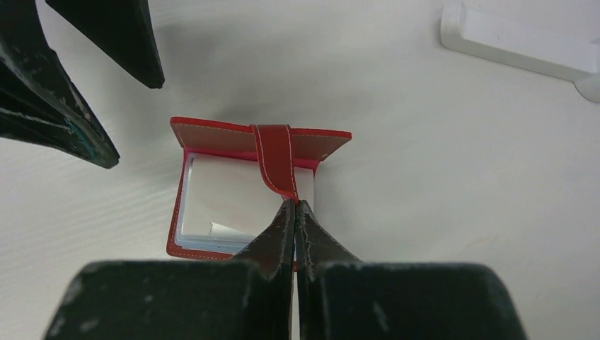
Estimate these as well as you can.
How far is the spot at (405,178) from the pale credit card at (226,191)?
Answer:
Between the spot at (405,178) and the pale credit card at (226,191), the distance is 15.3cm.
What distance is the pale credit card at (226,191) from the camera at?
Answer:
The pale credit card at (226,191) has a depth from the camera of 20.7cm.
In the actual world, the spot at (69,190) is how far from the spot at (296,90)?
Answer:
The distance from the spot at (69,190) to the spot at (296,90) is 18.9cm.
